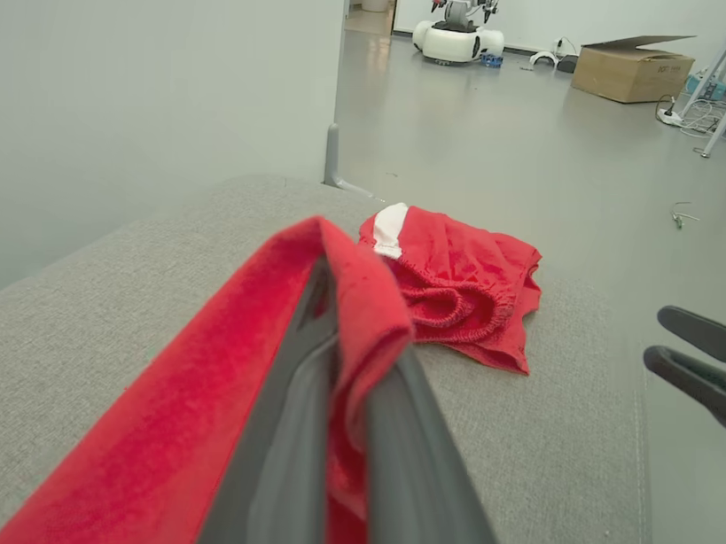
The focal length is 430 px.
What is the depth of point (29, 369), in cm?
28.0
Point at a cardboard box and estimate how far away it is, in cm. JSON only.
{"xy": [631, 68], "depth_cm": 378.0}
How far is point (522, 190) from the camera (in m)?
1.990
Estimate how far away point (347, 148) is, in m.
2.164
